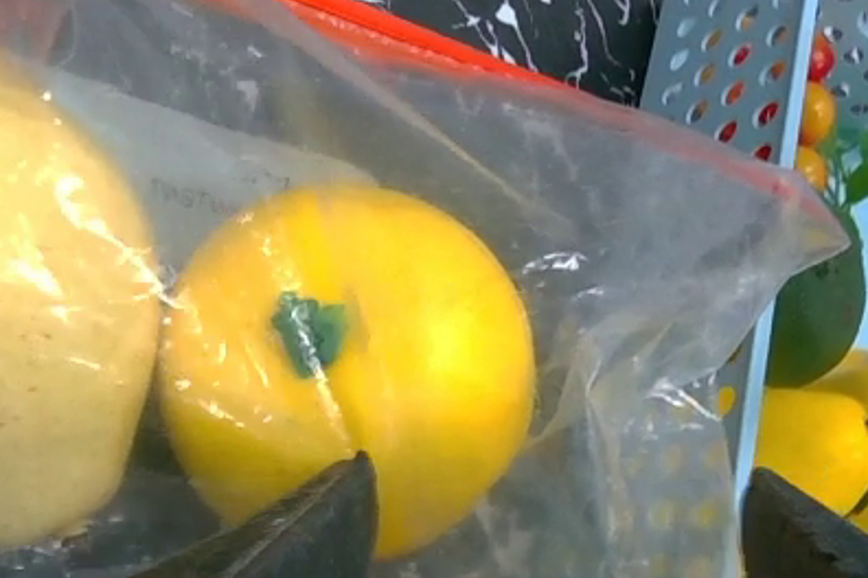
Question: If you kept only the pixel columns with index above width / 2, would the part of the light blue basket near (757, 31) still be visible?
Answer: yes

Question: Suppose the arm on whichever side of the frame is closer handles the light blue basket near (757, 31). Is that the left-side arm?
Answer: no

